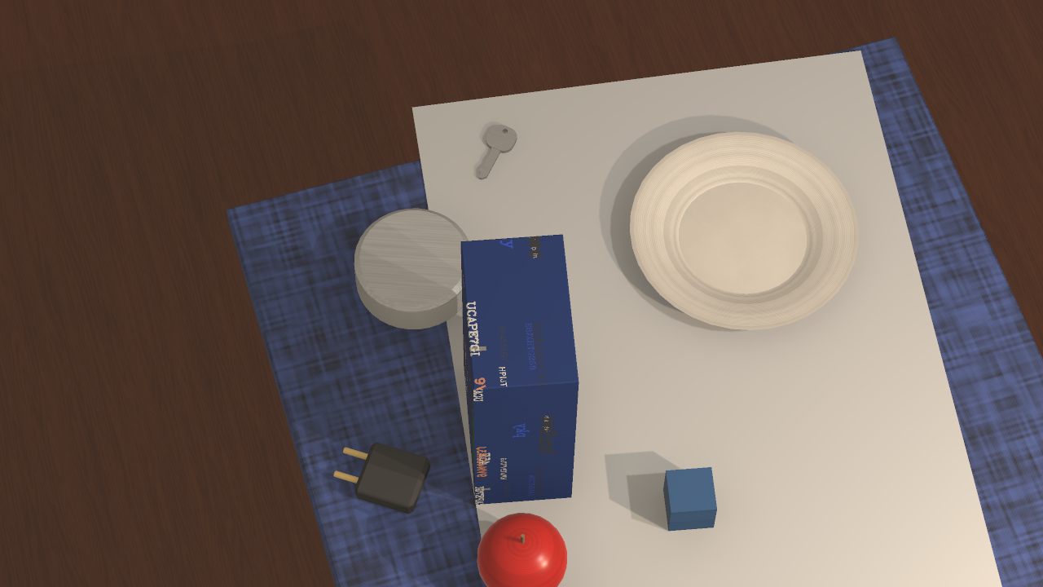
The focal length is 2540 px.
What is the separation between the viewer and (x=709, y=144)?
188.9cm

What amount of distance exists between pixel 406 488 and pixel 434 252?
0.18 m

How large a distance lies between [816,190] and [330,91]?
1.14 meters

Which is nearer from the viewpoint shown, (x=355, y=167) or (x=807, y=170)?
(x=807, y=170)

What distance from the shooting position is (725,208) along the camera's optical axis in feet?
6.15

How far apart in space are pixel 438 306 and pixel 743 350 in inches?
8.70

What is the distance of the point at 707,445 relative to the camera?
70.38 inches

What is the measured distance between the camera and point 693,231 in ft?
6.12

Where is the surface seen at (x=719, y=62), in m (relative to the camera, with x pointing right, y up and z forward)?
(0.230, 0.267, 2.944)

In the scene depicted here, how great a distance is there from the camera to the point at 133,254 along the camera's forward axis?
110.86 inches

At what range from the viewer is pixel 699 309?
1.82 metres

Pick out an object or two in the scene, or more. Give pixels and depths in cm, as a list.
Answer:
- can (411,268): 181.4 cm
- block (689,499): 173.3 cm

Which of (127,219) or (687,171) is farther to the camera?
(127,219)

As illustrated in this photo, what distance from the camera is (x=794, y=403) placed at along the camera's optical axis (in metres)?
1.80

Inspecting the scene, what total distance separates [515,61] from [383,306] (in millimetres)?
1173

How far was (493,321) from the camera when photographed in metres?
1.63

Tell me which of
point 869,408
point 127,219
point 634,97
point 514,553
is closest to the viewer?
point 514,553

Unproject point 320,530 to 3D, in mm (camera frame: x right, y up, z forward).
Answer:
(-139, -164, 1760)
